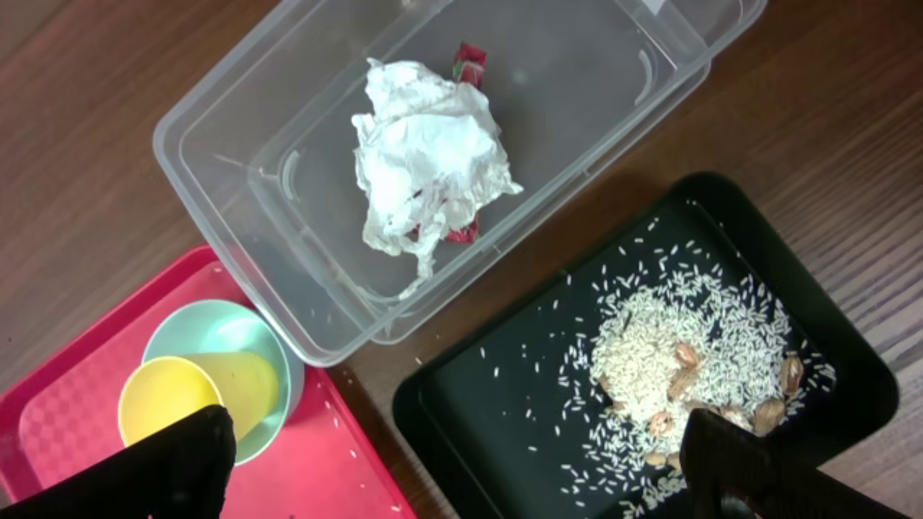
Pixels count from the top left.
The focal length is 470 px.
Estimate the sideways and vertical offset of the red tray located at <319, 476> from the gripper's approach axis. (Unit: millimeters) Left 109 mm; down 236 mm.
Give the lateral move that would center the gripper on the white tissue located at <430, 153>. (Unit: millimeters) Left 19 mm.
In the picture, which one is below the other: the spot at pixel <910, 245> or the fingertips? The fingertips.
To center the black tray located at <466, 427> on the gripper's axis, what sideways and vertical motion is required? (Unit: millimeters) Right 6 mm; down 190 mm.
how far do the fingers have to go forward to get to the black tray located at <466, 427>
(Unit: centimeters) ~19.4 cm.
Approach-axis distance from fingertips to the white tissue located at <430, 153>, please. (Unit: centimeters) ~24.1 cm.
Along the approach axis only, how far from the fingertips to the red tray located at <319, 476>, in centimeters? ~18.8 cm.
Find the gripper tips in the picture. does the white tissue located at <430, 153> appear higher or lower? Higher.
